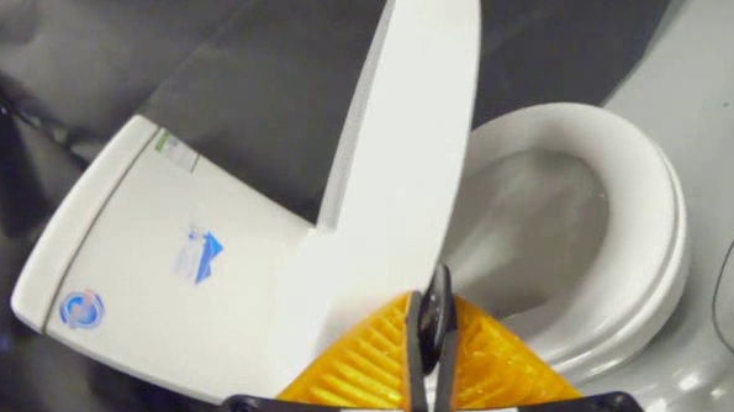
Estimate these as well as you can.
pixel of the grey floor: (722, 117)
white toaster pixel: white toaster not found
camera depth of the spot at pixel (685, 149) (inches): 24
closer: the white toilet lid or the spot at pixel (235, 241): white toilet lid
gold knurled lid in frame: N
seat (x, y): (623, 227)
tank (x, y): (154, 264)
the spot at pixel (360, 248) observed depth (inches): 5
